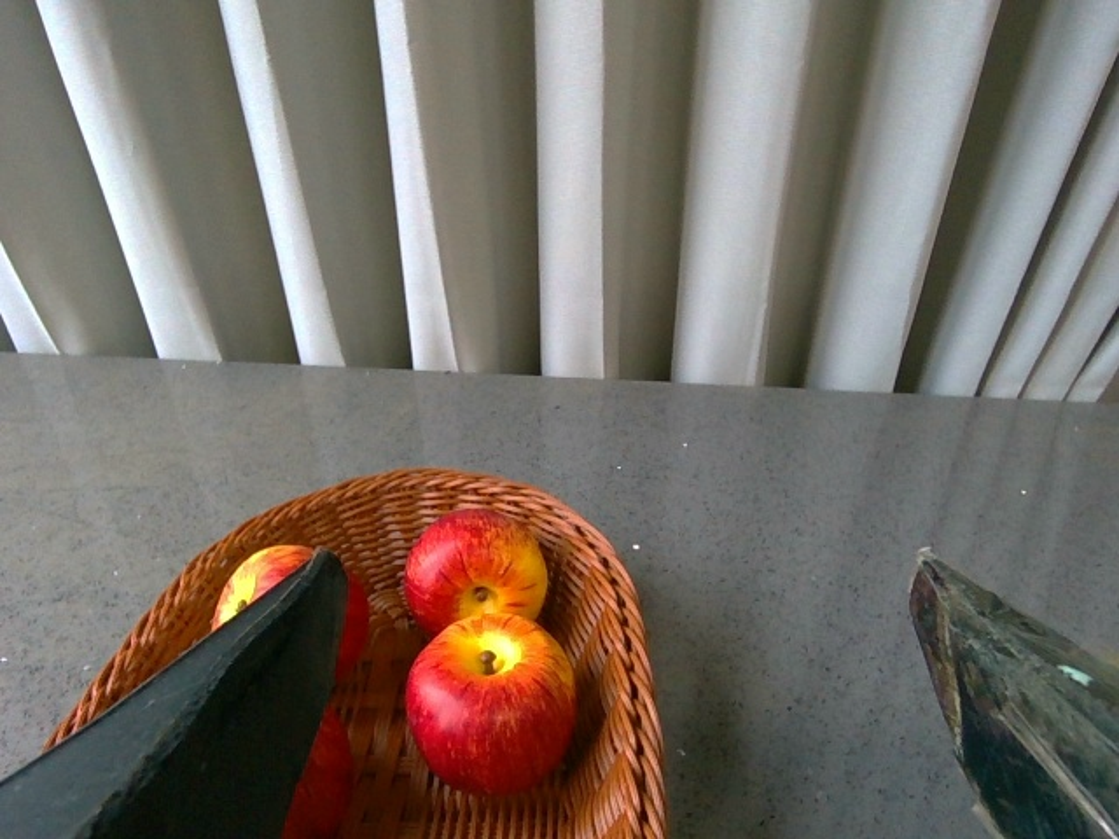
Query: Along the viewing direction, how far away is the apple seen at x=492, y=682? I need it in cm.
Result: 27.5 centimetres from the camera.
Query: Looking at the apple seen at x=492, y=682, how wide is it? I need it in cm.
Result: It measures about 6.8 centimetres.
